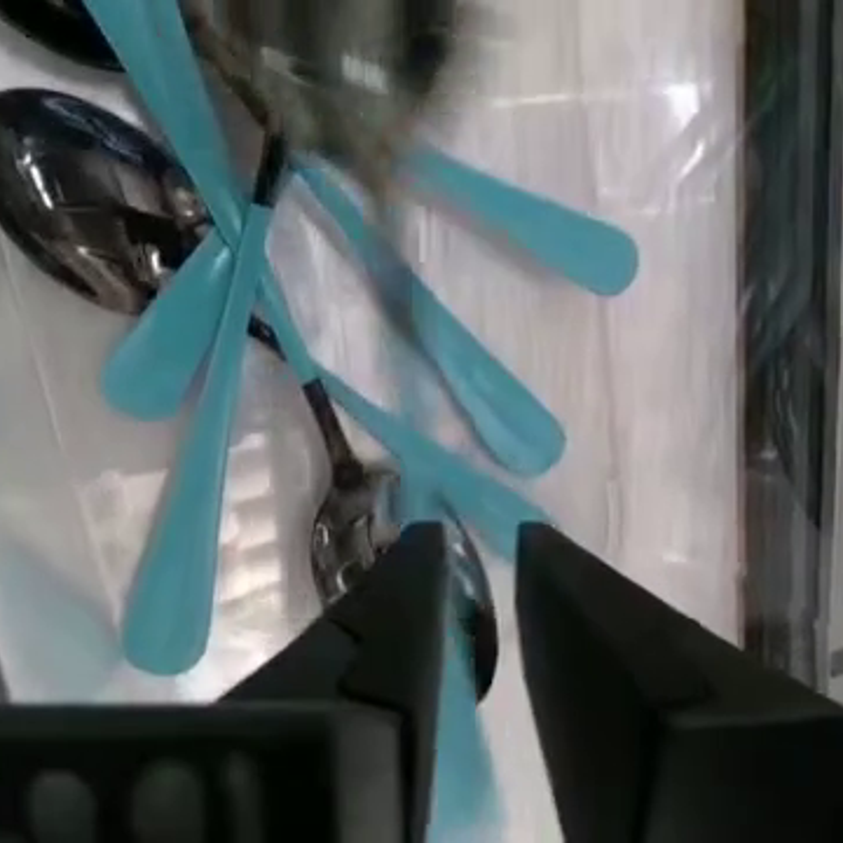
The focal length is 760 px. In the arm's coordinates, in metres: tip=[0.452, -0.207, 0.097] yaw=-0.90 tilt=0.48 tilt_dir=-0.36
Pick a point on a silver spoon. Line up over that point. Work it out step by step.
Silver spoon: pixel (80, 183)
Going straight down, the gripper lands at: (312, 466)
Gap right in the image ≈ -0.049 m
Gap up in the image ≈ 0.061 m
Image right, in the arm's axes = (cos(yaw), sin(yaw)) = (cos(-0.90), sin(-0.90)) = (0.622, -0.783)
Image up, in the arm's axes = (-sin(yaw), cos(yaw)) = (0.783, 0.622)
Move = gap right * image right + gap up * image up = -0.049 * (0.622, -0.783) + 0.061 * (0.783, 0.622) = (0.017, 0.076) m
Target = tip + move = (0.452, -0.207) + (0.017, 0.076) = (0.469, -0.131) m
Length of the move = sqrt(0.017^2 + 0.076^2) = 0.078 m
Lined up already (within 0.02 m)? 0.078 >= 0.02, so no
